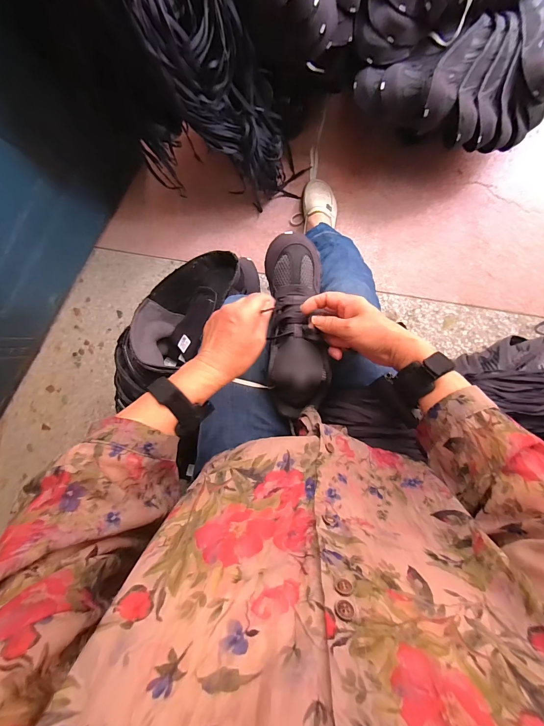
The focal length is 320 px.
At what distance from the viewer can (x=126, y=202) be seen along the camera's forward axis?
35.07 inches

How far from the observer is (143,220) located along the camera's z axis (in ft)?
2.962

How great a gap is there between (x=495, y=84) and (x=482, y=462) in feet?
2.416

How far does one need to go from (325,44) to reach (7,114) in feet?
1.916

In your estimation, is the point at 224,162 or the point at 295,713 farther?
the point at 224,162

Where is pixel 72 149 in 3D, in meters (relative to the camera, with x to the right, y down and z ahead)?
(-0.450, -0.480, 0.714)

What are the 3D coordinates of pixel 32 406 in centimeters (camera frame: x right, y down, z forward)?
(-73.8, 13.5, 97.8)

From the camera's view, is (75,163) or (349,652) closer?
(349,652)

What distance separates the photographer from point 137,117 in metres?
0.581

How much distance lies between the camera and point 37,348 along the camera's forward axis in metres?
0.960

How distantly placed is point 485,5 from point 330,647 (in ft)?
3.227

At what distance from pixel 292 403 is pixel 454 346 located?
578mm

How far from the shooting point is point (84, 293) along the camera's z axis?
3.083ft

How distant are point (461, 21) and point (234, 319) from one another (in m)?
0.714

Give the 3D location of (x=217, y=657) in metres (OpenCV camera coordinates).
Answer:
(-0.029, 0.157, 0.169)

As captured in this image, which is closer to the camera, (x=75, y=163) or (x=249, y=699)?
(x=249, y=699)

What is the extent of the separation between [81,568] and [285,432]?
29.2 centimetres

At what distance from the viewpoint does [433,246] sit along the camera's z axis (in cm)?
81.4

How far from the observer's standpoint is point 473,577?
0.721ft

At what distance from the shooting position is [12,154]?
2.003 feet

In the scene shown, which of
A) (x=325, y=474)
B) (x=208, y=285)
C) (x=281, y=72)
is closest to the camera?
(x=325, y=474)

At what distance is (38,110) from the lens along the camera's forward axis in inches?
24.39

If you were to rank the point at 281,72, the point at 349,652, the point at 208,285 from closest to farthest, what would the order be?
the point at 349,652 → the point at 208,285 → the point at 281,72
